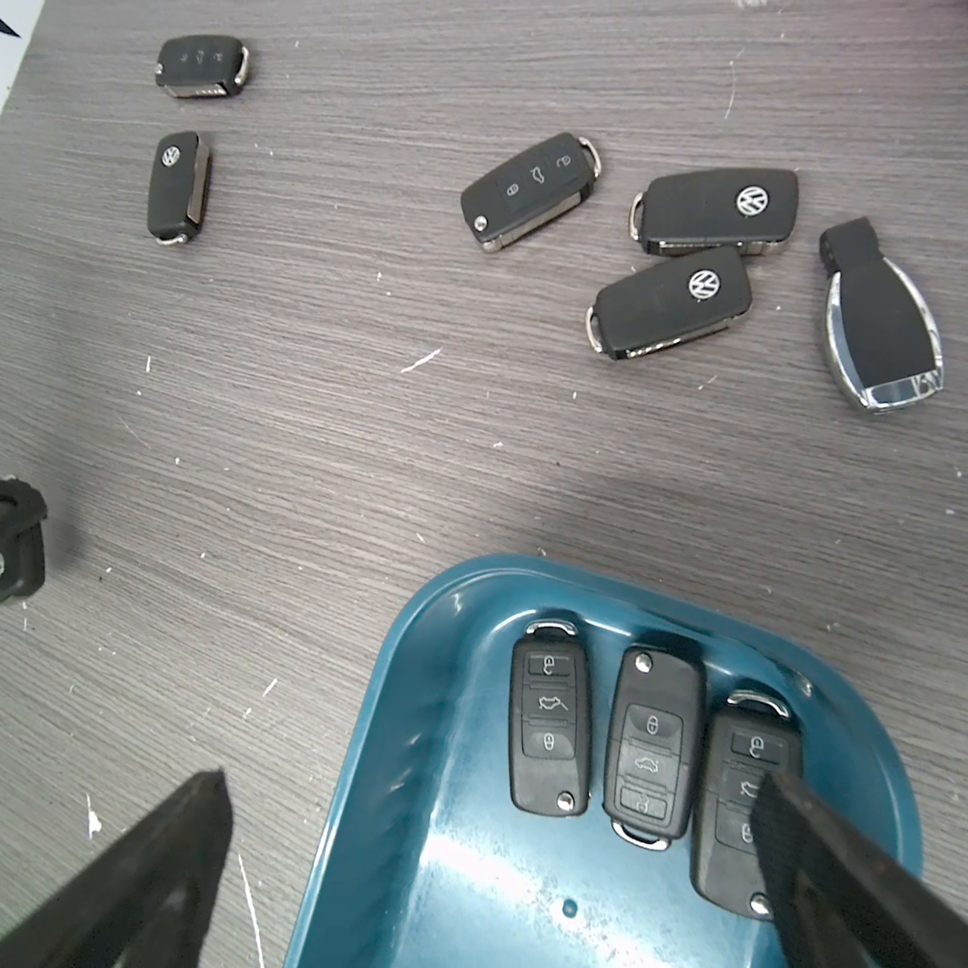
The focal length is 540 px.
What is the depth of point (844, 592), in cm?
21.2
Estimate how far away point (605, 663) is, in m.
0.225
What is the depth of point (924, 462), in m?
0.211
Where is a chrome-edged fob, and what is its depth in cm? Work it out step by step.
Location: (879, 319)
Edge pixels: (842, 223), (903, 406)
Size in the image = √((903 − 842)² + (406 − 223)²) = 193 px
Actual size ≈ 7.4 cm
Distance from the camera = focal length × actual size / size in the image = 540 × 7.4 / 193 = 20.7 cm
